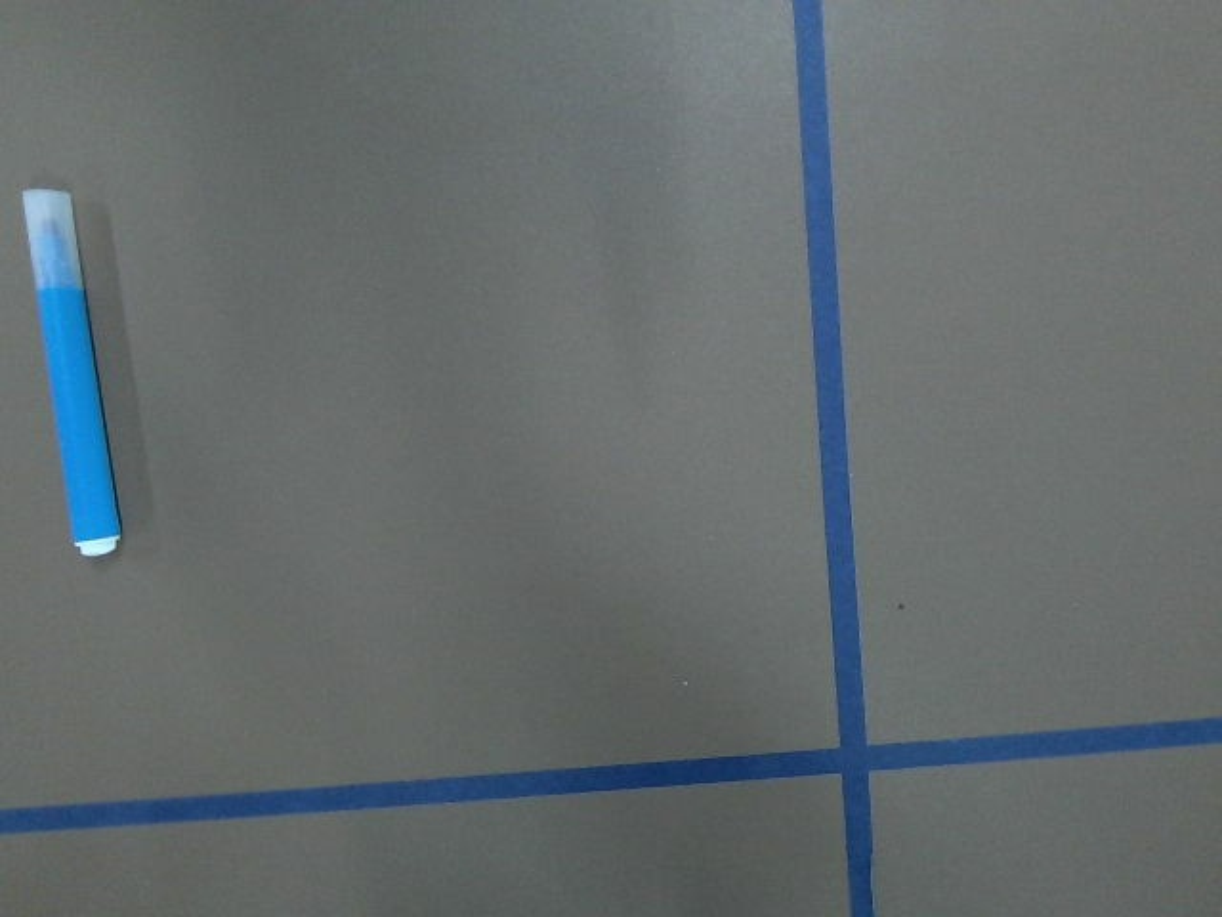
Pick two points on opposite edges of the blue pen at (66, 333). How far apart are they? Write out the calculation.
True size ≈ 13.4 cm
Edge pixels: (45, 189), (99, 554)
Size in pixels = √((99 - 45)² + (554 - 189)²) = 369 px
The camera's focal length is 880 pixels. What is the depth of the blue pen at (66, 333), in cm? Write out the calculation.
Distance = focal length × true size / size in pixels = 880 × 13.4 / 369 = 32.0 cm
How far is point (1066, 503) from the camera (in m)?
0.33
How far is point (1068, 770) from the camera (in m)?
0.33
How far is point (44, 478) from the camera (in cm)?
33.5
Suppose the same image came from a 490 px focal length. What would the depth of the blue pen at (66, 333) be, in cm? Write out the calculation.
Distance = focal length × true size / size in pixels = 490 × 13.4 / 369 = 17.8 cm
